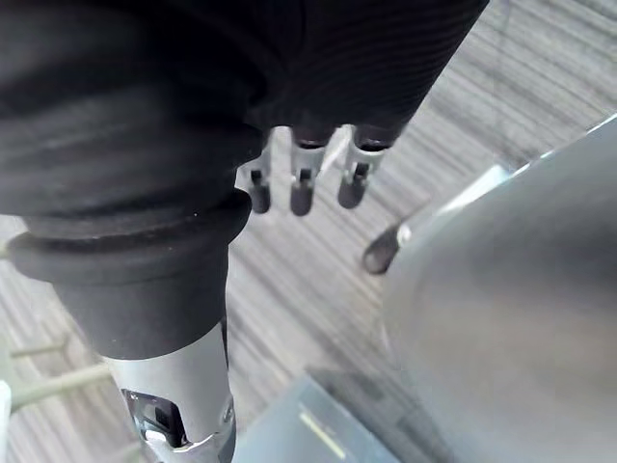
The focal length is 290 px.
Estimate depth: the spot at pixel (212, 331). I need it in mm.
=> 70 mm
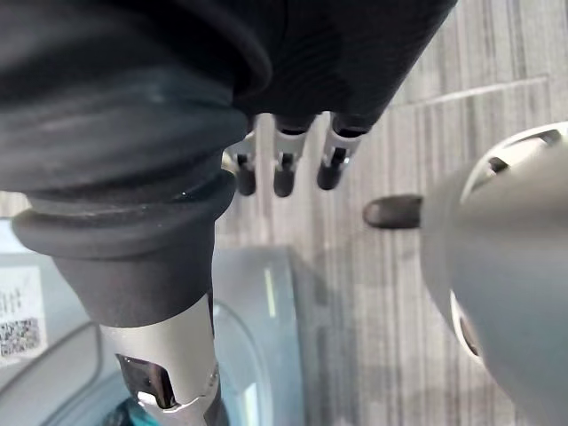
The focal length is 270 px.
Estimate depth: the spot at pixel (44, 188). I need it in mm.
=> 45 mm
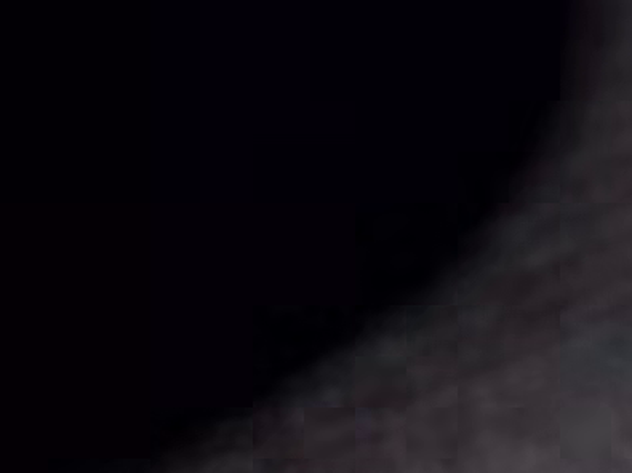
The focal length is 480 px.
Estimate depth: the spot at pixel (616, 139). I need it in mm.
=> 48 mm
